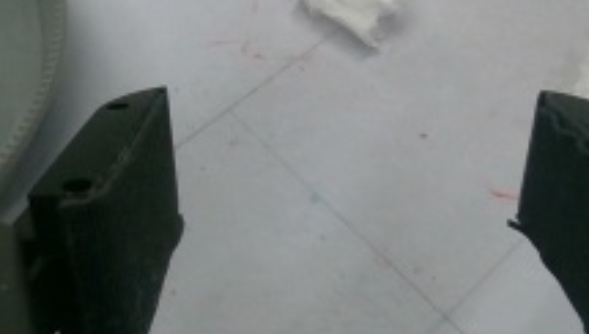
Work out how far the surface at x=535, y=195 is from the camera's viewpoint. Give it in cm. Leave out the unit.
10.5

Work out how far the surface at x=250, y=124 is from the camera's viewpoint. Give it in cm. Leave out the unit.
19.1

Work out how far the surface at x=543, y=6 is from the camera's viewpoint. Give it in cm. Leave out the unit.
20.7

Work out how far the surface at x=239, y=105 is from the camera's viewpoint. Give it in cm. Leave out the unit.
19.5

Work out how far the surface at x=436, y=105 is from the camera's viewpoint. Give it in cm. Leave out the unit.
19.0

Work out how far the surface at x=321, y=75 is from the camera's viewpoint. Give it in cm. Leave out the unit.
19.9

